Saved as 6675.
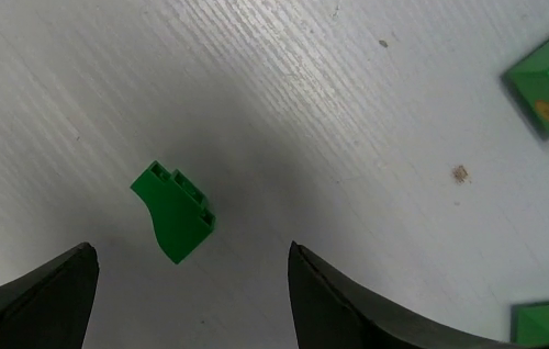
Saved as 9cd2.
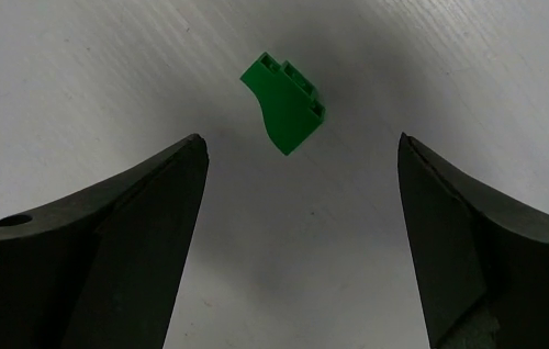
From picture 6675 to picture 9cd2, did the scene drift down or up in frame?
up

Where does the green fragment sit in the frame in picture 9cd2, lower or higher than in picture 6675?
higher

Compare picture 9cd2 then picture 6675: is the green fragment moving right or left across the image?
left

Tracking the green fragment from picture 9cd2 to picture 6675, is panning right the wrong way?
yes

